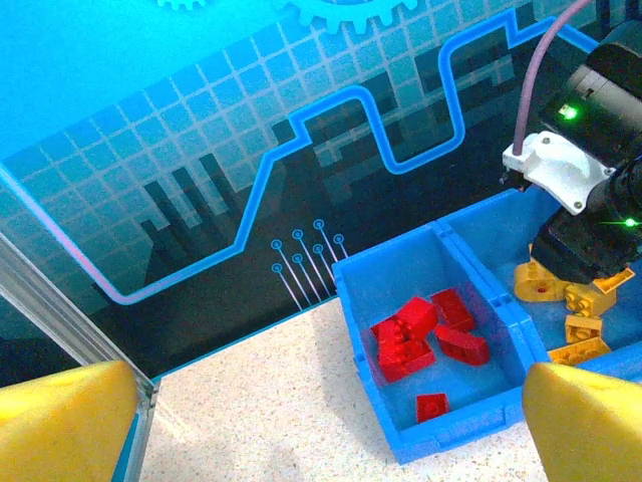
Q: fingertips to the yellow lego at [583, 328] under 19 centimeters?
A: No
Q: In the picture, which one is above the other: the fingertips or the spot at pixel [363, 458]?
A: The fingertips
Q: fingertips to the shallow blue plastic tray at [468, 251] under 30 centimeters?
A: No
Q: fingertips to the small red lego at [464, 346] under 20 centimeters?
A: No
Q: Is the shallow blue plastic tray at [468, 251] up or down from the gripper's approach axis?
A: Down
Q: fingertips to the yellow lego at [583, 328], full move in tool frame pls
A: 27.1 centimeters right; 19.5 centimeters down; 25.8 centimeters forward
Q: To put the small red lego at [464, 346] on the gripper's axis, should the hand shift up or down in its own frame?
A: Down
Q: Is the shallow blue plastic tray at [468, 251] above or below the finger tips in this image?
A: Above
